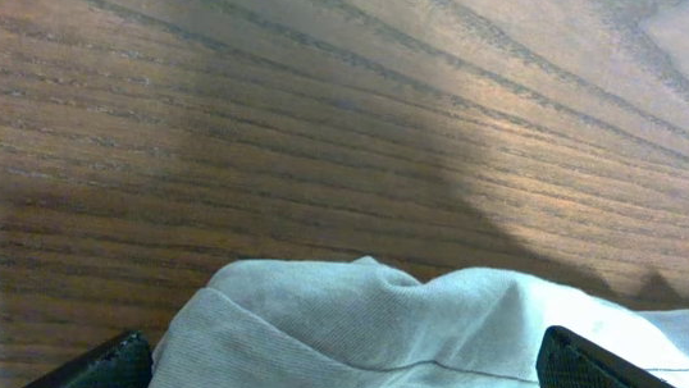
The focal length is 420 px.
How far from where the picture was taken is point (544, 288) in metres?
0.128

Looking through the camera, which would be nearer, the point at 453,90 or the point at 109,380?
the point at 109,380

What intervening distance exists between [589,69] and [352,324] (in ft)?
0.465

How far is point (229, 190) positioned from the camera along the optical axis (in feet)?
0.379

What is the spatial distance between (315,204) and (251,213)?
0.019 m

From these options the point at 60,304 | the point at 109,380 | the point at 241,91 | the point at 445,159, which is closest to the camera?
the point at 109,380

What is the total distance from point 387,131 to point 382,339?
6.4 cm

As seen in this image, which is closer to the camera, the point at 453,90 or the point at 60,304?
the point at 60,304

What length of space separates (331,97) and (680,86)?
164 millimetres

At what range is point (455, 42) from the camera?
14.8cm

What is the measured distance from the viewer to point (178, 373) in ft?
0.308

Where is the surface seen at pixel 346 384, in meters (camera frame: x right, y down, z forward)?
(0.000, 0.048, 0.104)

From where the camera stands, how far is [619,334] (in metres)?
0.137

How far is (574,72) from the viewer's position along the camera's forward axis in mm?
165

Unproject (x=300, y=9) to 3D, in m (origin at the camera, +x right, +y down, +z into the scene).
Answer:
(-0.014, -0.057, 0.130)

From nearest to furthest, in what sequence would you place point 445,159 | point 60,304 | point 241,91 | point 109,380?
point 109,380 → point 60,304 → point 241,91 → point 445,159

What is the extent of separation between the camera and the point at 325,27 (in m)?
0.132

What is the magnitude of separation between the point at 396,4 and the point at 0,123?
0.392 feet

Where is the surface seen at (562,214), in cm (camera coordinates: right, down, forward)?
(8.1, 0.8, 15.4)

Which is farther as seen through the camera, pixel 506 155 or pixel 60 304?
pixel 506 155

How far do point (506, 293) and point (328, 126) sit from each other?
7.3cm

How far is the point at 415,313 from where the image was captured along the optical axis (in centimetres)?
11.0

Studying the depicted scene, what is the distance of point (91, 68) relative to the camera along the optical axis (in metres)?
0.108
